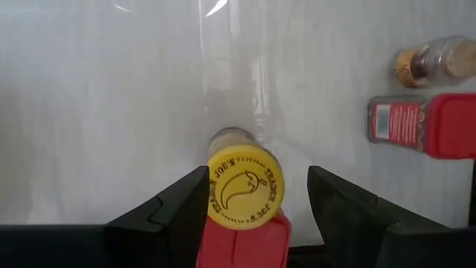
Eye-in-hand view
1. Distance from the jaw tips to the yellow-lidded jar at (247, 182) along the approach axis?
1.5 cm
